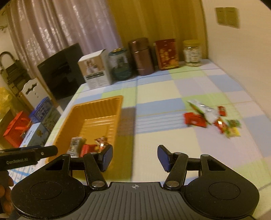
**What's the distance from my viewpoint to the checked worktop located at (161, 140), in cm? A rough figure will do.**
33cm

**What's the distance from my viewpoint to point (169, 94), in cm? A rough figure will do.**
47cm

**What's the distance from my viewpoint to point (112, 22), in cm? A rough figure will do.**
114cm

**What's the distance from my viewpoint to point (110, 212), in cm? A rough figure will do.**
4cm

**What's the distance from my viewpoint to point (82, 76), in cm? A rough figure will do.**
92cm

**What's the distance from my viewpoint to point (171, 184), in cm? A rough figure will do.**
6cm

